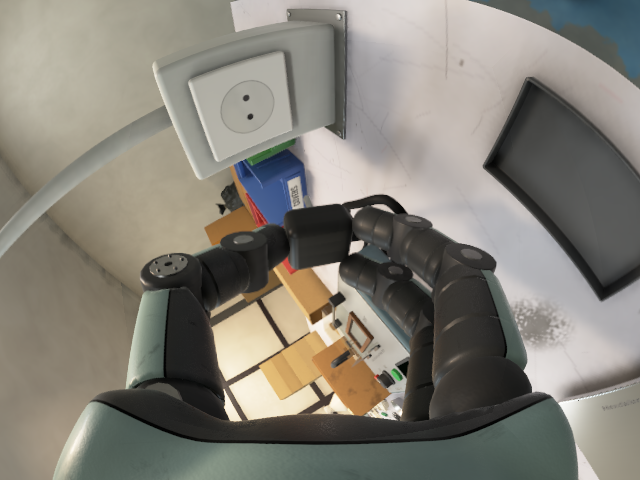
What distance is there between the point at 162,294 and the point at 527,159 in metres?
0.199

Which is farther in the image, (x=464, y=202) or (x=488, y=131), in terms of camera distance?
(x=464, y=202)

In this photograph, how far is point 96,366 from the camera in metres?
1.460

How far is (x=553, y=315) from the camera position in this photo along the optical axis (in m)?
0.137

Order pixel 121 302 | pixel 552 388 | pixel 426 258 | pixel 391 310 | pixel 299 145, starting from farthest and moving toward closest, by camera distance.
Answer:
pixel 121 302, pixel 299 145, pixel 552 388, pixel 391 310, pixel 426 258

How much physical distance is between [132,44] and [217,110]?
2.356m

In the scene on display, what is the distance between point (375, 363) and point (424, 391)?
384 millimetres

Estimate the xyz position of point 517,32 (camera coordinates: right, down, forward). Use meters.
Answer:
(0.108, -0.114, 0.075)

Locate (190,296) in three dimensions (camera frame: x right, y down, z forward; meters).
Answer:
(-0.045, 0.020, 0.080)

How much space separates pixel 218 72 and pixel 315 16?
12.8cm

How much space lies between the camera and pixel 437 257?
9.7 centimetres

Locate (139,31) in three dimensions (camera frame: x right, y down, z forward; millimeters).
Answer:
(-1477, -1706, 1204)

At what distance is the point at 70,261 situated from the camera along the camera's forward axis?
177.8 centimetres

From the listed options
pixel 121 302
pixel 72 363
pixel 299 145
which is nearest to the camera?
pixel 299 145

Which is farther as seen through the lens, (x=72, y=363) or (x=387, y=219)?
(x=72, y=363)

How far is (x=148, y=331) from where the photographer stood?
0.058 meters

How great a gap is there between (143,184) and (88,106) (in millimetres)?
1066

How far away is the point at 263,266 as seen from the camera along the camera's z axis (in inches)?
4.86

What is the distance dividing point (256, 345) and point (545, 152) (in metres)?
3.661

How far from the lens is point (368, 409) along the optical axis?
52.7cm

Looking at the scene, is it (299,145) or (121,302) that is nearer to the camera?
(299,145)

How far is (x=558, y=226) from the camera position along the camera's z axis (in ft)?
0.371

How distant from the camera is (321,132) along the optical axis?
0.323m
